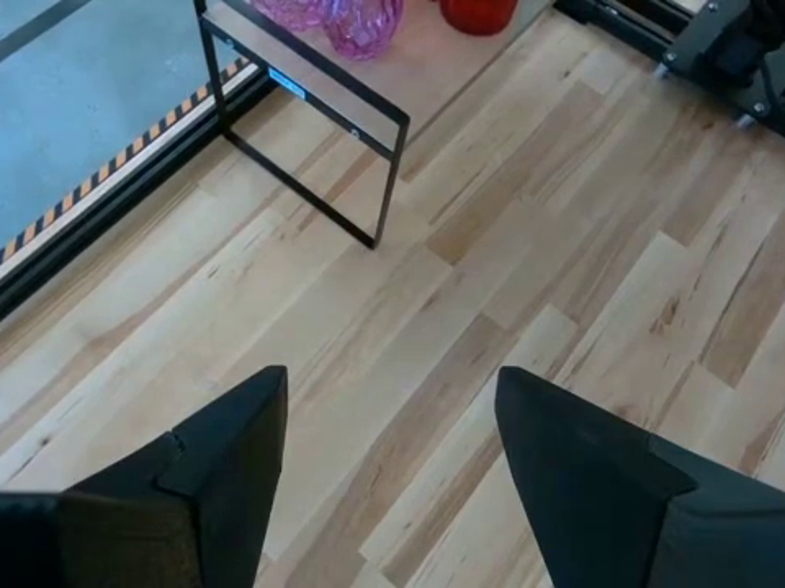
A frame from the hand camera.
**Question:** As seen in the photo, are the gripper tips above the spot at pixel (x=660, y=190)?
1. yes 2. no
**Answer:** 2. no

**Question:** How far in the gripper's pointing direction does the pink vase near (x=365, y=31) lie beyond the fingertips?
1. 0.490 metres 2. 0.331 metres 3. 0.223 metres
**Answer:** 2. 0.331 metres

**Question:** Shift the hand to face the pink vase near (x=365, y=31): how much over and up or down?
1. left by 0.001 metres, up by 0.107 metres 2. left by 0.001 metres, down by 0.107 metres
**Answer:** 1. left by 0.001 metres, up by 0.107 metres

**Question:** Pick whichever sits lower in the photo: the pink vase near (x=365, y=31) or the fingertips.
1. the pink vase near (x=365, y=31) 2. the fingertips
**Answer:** 2. the fingertips

